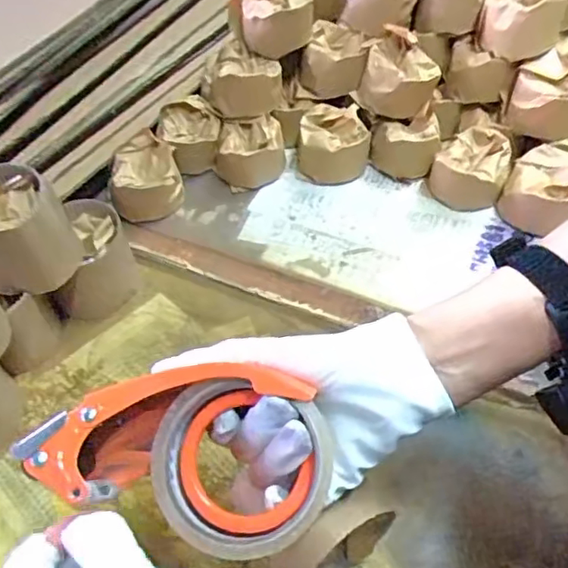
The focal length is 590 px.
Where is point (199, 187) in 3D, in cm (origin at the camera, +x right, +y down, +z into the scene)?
(-9.3, -10.7, 65.5)

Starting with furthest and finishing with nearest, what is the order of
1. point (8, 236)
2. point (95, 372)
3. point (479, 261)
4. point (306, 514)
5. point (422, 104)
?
point (422, 104)
point (479, 261)
point (95, 372)
point (8, 236)
point (306, 514)

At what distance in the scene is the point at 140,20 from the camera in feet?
2.309

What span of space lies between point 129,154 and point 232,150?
0.108m

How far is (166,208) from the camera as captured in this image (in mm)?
632

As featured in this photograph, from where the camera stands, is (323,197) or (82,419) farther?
(323,197)

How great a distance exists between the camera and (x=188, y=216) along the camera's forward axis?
63.5cm

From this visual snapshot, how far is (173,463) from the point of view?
31.1cm

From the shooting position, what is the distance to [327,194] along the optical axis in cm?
64.8

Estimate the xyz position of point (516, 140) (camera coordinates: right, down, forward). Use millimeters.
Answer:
(244, -150, 621)

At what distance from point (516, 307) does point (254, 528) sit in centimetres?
18.3

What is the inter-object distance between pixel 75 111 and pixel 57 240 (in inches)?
8.55

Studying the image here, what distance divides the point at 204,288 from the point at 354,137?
23.0 centimetres

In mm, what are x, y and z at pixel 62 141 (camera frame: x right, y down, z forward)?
(-230, -148, 617)

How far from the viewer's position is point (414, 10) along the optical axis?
2.099 ft

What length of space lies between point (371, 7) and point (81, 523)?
0.590 meters

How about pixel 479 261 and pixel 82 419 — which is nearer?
pixel 82 419

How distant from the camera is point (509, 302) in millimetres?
330

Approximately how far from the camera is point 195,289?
0.573 metres

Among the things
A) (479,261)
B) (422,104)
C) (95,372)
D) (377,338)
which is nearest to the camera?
(377,338)

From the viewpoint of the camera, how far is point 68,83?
0.626 m

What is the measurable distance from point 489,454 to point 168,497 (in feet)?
0.864
